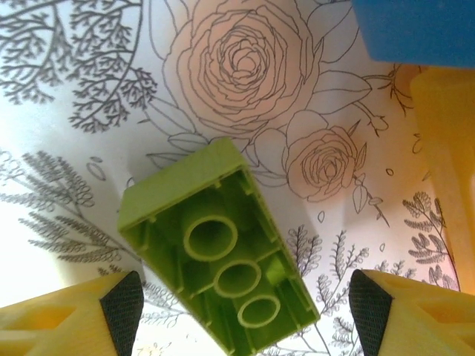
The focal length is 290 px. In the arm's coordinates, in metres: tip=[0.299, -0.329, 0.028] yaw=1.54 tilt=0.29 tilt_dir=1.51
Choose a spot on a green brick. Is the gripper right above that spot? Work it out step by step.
Green brick: at (223, 253)
Spot straight below the gripper: (245, 284)
Error right in the picture ~ -0.008 m
Error up in the picture ~ 0.024 m
Picture right, in the arm's axes = (cos(yaw), sin(yaw)) = (cos(1.54), sin(1.54)) = (0.031, 1.000)
Picture up, in the arm's axes = (-sin(yaw), cos(yaw)) = (-1.000, 0.031)
Move = error right * picture right + error up * picture up = -0.008 * (0.031, 1.000) + 0.024 * (-1.000, 0.031) = (-0.024, -0.007) m
Target = tip + move = (0.299, -0.329) + (-0.024, -0.007) = (0.275, -0.336) m
Length of the move = sqrt((-0.024)**2 + (-0.007)**2) = 0.025 m
Lined up (within 0.02 m)? 0.025 >= 0.02, so no
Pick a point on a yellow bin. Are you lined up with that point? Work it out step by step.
Yellow bin: at (449, 148)
Spot straight below the gripper: (245, 284)
Error right in the picture ~ 0.045 m
Error up in the picture ~ 0.048 m
Picture right, in the arm's axes = (cos(yaw), sin(yaw)) = (cos(1.54), sin(1.54)) = (0.031, 1.000)
Picture up, in the arm's axes = (-sin(yaw), cos(yaw)) = (-1.000, 0.031)
Move = error right * picture right + error up * picture up = 0.045 * (0.031, 1.000) + 0.048 * (-1.000, 0.031) = (-0.047, 0.046) m
Target = tip + move = (0.299, -0.329) + (-0.047, 0.046) = (0.252, -0.283) m
Length of the move = sqrt((-0.047)**2 + 0.046**2) = 0.066 m
Lined up (within 0.02 m)? 0.066 >= 0.02, so no
